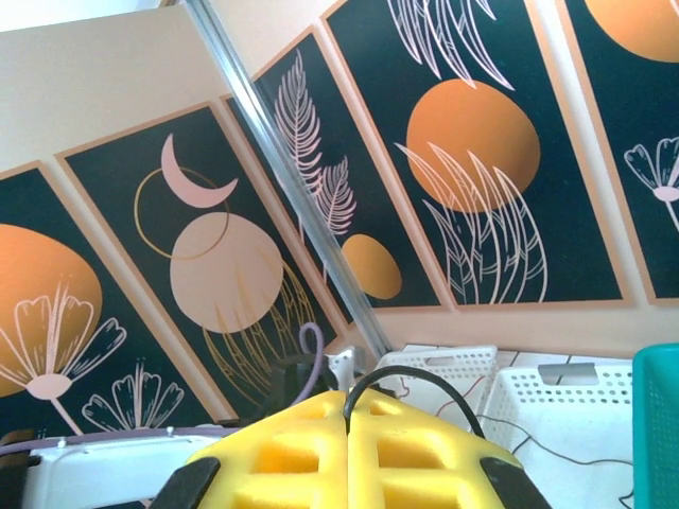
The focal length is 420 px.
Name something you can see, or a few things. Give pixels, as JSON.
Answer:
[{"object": "dark cable", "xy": [397, 370]}]

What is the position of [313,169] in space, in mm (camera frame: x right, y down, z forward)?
(-58, -203, 946)

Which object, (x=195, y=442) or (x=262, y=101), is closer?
(x=195, y=442)

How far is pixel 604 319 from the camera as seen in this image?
2.271 feet

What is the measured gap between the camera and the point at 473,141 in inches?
26.59

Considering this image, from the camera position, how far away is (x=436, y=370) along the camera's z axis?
843 millimetres

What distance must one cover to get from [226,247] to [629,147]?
715 mm

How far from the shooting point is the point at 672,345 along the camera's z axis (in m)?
0.539

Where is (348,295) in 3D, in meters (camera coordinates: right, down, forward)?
(0.024, 0.092, 1.067)

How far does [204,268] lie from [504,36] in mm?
656

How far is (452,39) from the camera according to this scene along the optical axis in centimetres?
61.4

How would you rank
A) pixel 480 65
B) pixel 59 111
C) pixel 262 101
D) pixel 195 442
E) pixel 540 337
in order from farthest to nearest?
pixel 262 101 → pixel 540 337 → pixel 59 111 → pixel 480 65 → pixel 195 442

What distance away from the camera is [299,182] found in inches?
38.94

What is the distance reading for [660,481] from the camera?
430mm

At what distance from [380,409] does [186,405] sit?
81.0cm

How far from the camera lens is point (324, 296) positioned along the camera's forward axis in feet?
3.384

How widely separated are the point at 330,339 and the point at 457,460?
0.981 m

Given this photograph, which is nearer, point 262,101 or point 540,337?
point 540,337
